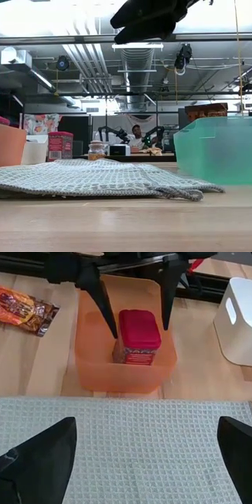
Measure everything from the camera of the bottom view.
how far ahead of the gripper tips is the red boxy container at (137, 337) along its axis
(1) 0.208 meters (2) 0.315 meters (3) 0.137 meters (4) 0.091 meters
1
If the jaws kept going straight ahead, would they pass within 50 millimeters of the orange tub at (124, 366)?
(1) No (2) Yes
2
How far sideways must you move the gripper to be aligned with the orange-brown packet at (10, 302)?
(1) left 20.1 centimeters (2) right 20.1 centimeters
1
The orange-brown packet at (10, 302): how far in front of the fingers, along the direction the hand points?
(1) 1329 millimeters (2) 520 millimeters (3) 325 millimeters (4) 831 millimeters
3
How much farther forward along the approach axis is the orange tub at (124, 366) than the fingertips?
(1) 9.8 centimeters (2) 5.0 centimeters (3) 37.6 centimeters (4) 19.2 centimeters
4
